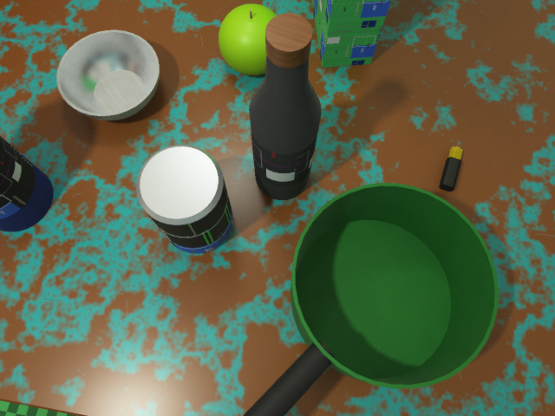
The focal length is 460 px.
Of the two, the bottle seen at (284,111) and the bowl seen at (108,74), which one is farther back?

the bowl

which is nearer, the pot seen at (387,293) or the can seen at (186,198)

the can

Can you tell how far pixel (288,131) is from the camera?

36.3 centimetres

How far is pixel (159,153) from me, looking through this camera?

39.8 centimetres

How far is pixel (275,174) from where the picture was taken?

43.7 centimetres

